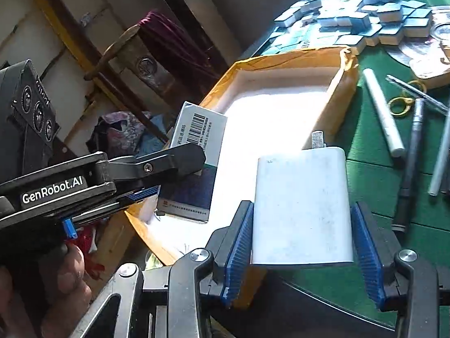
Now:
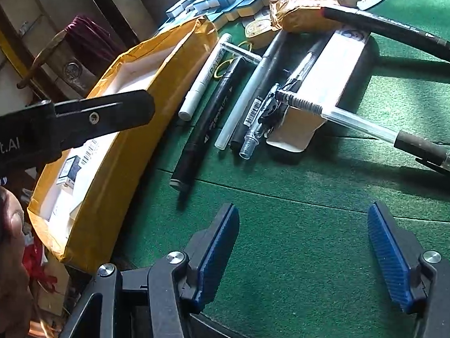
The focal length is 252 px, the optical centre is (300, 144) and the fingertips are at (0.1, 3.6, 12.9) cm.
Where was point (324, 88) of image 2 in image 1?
out of view
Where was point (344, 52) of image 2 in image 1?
out of view
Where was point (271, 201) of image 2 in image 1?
out of view
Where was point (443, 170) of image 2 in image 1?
out of view
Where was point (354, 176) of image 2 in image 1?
out of view
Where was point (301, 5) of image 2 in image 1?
out of view
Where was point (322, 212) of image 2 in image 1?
out of view
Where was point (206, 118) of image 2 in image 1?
[411, 163]
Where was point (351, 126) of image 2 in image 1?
out of view
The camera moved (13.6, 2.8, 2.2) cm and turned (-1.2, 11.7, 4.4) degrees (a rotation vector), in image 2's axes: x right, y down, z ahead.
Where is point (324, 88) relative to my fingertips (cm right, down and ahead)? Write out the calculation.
Same point in image 1: out of view, so can't triangulate
Estimated depth ≈ 17.1 cm
Right of the camera = (x − centre x) × depth / focal length = (324 − 300) × 17.1 / 252 = 1.6 cm
Down from the camera = (y − centre y) × depth / focal length = (88 − 144) × 17.1 / 252 = -3.8 cm
Offset = (right, down, depth) − fingertips = (1.6, -3.8, 17.1) − (0.1, 3.6, 12.9) = (1.5, -7.4, 4.2) cm
Between the fingers? no
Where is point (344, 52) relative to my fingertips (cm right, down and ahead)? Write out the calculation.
Same point in image 1: out of view, so can't triangulate
Estimated depth ≈ 18.8 cm
Right of the camera ≈ 3.5 cm
Down from the camera ≈ -7.2 cm
Offset = (right, down, depth) − fingertips = (3.5, -7.2, 18.8) − (0.1, 3.6, 12.9) = (3.4, -10.8, 5.9) cm
Between the fingers? no
